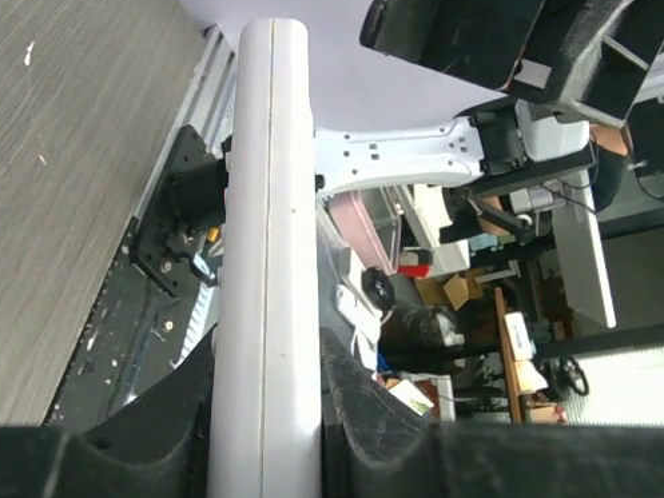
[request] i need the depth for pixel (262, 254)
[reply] 9.6 cm.
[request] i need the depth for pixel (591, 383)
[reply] 383.9 cm.
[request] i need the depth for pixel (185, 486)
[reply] 7.8 cm.
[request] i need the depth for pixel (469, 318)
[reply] 347.4 cm.
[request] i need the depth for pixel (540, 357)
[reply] 353.8 cm.
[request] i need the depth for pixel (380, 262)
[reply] 103.4 cm.
